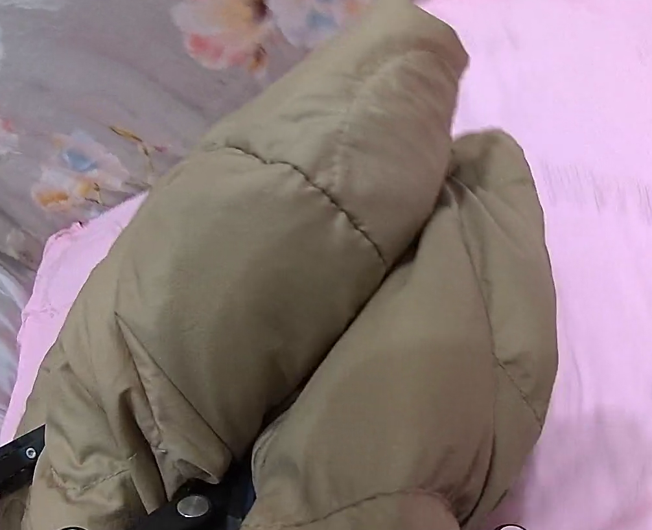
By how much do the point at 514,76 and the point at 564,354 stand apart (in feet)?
0.97

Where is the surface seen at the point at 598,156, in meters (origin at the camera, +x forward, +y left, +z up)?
(0.226, -0.190, 0.083)

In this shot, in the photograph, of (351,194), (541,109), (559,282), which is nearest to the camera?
(351,194)

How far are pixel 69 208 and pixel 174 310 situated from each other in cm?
94.1

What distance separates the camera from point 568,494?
12.4 cm

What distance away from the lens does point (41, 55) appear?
0.49 meters

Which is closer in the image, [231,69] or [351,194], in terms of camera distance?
[351,194]

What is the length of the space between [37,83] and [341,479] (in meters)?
0.79

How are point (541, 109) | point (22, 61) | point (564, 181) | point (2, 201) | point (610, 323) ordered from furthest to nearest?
1. point (2, 201)
2. point (22, 61)
3. point (541, 109)
4. point (564, 181)
5. point (610, 323)

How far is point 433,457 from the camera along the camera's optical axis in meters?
0.06

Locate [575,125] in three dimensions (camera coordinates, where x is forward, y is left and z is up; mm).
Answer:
(256, -194, 116)

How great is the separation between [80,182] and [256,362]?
871mm

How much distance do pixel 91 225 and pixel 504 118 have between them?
829 mm

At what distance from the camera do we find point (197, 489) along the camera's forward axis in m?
0.07

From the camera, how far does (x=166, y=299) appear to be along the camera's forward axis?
74 millimetres

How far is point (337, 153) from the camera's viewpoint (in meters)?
0.08

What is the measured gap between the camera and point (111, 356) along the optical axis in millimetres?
75

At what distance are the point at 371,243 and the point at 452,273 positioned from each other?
1.9 cm

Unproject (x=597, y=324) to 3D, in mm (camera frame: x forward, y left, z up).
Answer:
(165, -136, -23)

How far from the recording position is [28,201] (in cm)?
75.8

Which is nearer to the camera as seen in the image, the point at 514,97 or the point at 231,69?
the point at 514,97

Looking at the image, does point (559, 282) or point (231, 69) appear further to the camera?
point (231, 69)

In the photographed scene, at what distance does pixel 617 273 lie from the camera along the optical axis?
0.568 feet
